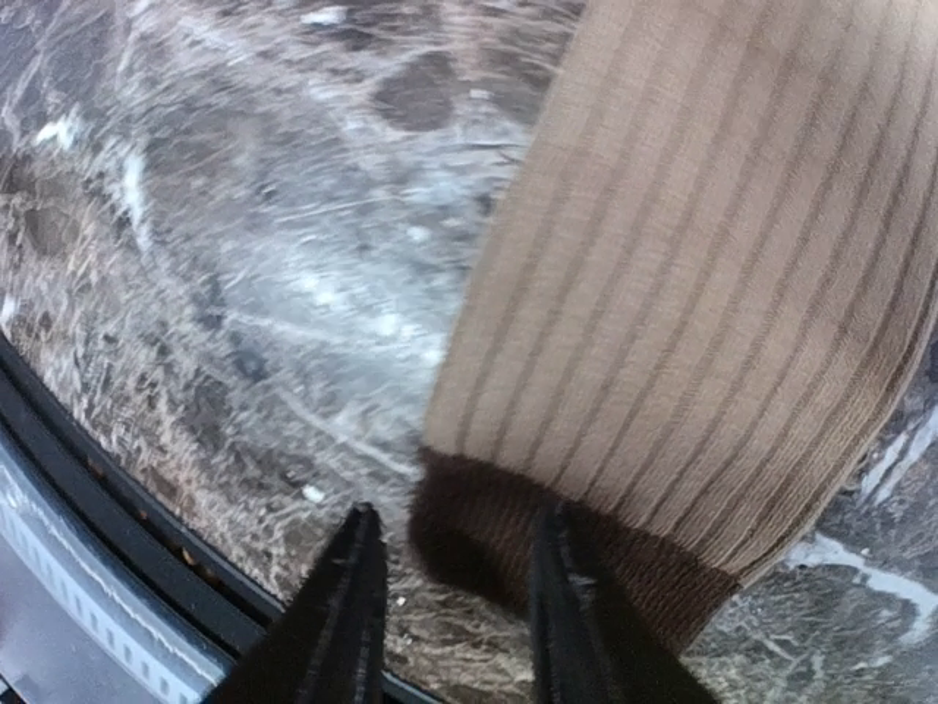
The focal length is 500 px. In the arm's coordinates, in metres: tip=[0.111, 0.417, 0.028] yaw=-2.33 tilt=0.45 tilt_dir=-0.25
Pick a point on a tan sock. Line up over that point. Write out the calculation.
Tan sock: pixel (688, 264)
Where the gripper would land: (483, 484)
Error right in the image ~ 0.035 m
Error up in the image ~ 0.044 m
Image right, in the arm's axes = (cos(yaw), sin(yaw)) = (cos(-2.33), sin(-2.33)) = (-0.688, -0.725)
Image up, in the arm's axes = (-sin(yaw), cos(yaw)) = (0.725, -0.688)
Move = error right * image right + error up * image up = 0.035 * (-0.688, -0.725) + 0.044 * (0.725, -0.688) = (0.008, -0.056) m
Target = tip + move = (0.111, 0.417) + (0.008, -0.056) = (0.119, 0.361) m
Distance to move = sqrt(0.008**2 + (-0.056)**2) = 0.057 m
Lined up to begin with (within 0.02 m)? 0.057 >= 0.02, so no
